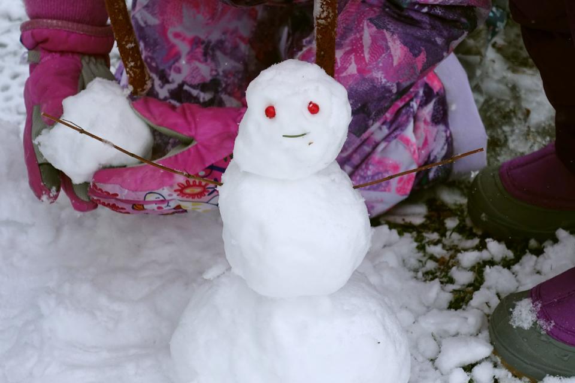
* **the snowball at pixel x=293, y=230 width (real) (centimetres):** 14.5
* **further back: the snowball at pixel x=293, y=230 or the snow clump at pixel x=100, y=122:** snow clump
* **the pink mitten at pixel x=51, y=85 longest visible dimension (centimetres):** 23.0
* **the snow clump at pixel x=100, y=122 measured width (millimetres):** 116
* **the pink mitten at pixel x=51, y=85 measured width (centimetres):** 11.5
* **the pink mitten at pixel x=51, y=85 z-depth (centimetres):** 109.9
